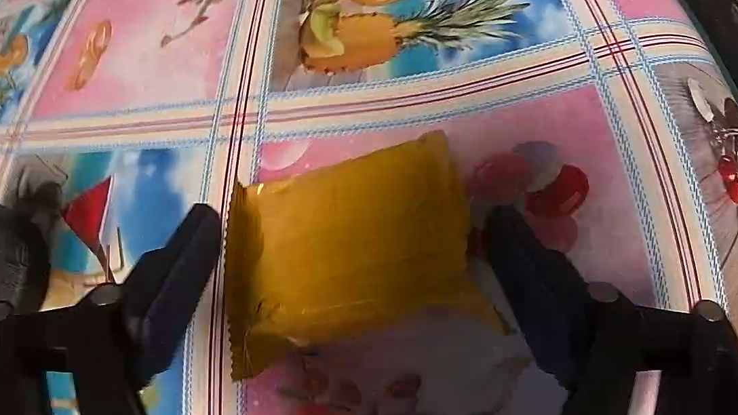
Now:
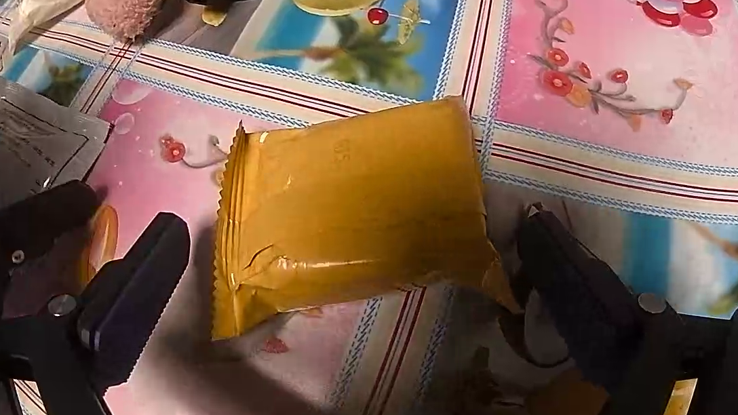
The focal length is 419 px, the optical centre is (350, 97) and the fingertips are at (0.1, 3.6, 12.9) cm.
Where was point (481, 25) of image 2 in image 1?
[214, 367]
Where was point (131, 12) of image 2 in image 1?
out of view
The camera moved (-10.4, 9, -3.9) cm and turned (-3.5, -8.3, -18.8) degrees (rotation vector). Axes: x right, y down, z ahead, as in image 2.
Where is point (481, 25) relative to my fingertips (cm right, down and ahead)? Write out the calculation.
Match in image 1: (214, 367)
Lens distortion: too large to triangulate
Depth by eye ≈ 16.3 cm
Right of the camera ≈ 5.3 cm
Down from the camera ≈ -2.9 cm
From the fingertips = (right, down, depth) - fingertips = (5.3, -2.9, 16.3) - (0.1, 3.6, 12.9) = (5.2, -6.5, 3.4) cm
Between the fingers? no
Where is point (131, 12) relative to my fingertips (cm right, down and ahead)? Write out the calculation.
Match in image 1: out of view, so can't triangulate
Depth by eye ≈ 15.8 cm
Right of the camera ≈ -9.3 cm
Down from the camera ≈ -3.6 cm
From the fingertips = (right, down, depth) - fingertips = (-9.3, -3.6, 15.8) - (0.1, 3.6, 12.9) = (-9.4, -7.2, 2.9) cm
Between the fingers? no
